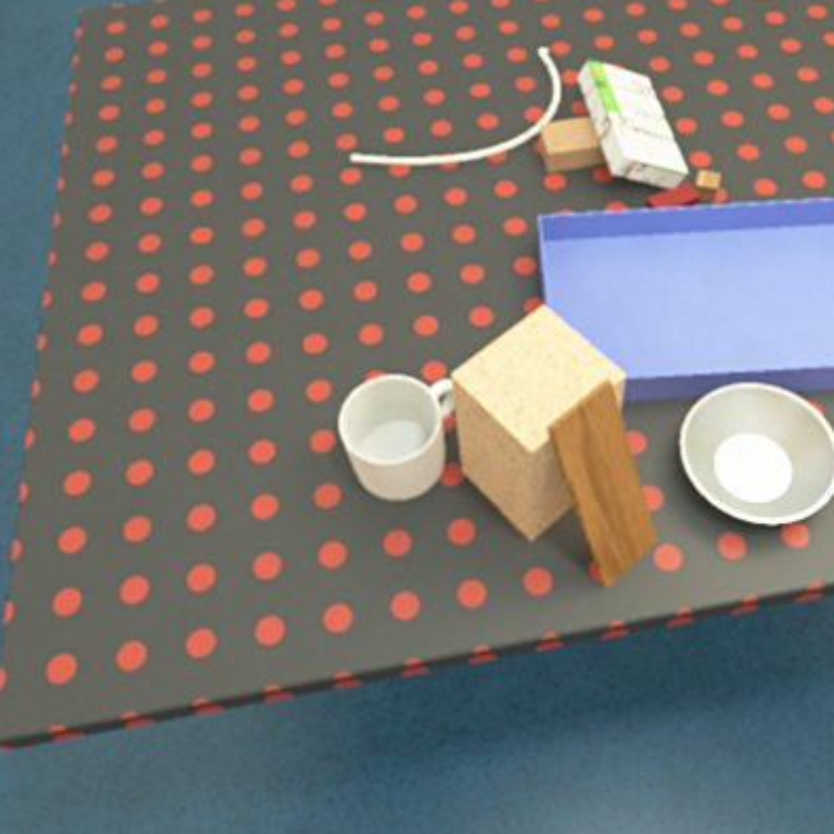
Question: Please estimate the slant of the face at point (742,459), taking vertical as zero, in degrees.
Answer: 90

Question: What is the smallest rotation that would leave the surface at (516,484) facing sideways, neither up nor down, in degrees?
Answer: 0

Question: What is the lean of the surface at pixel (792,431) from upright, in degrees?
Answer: 49

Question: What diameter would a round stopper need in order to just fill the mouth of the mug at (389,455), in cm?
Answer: 7.6

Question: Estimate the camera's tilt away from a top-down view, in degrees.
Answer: 31

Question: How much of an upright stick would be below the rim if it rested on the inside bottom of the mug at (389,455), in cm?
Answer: 6.6

